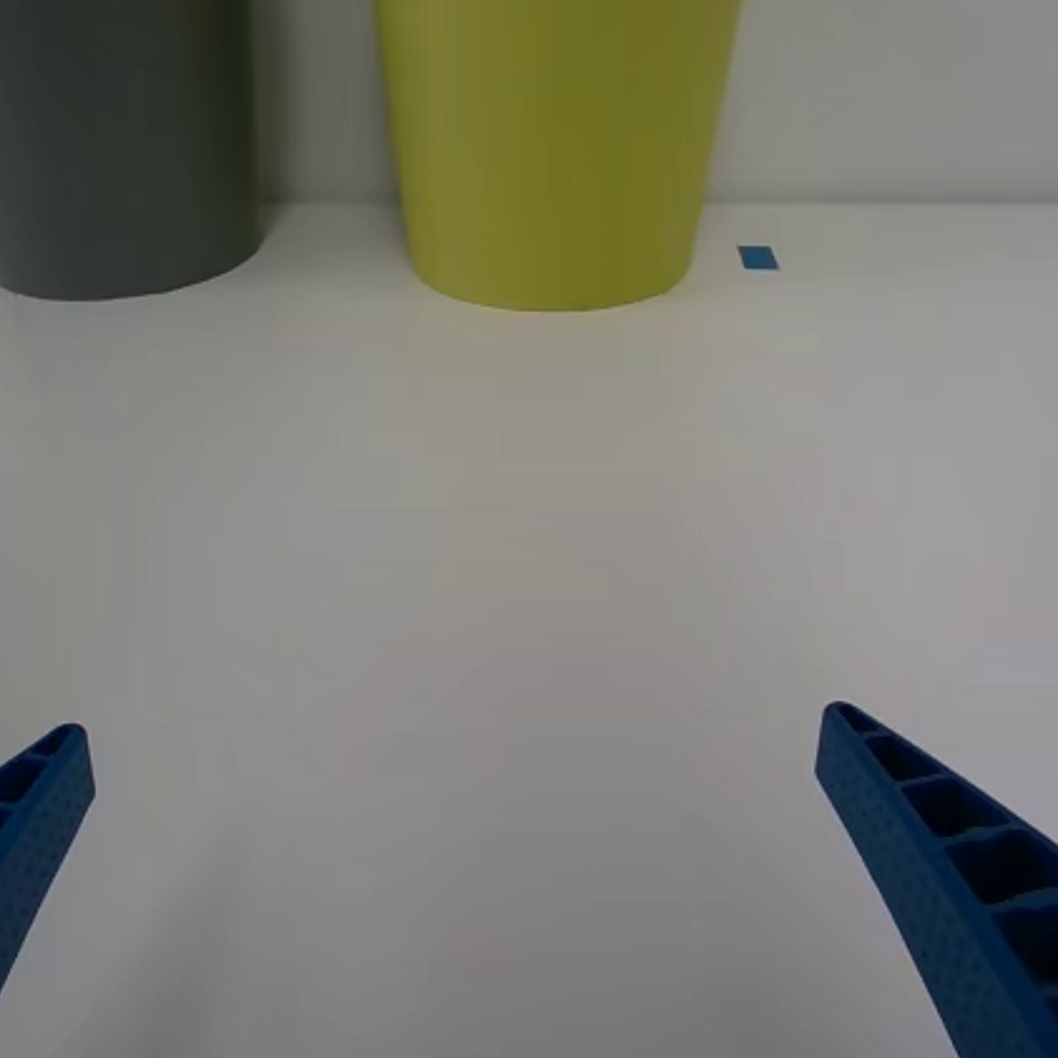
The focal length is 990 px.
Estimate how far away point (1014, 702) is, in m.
0.265
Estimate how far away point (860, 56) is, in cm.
59.0
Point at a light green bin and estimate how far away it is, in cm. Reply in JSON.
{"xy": [561, 28], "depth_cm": 41.7}
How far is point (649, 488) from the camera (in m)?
0.360
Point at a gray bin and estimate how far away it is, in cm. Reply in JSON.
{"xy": [96, 28], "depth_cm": 45.1}
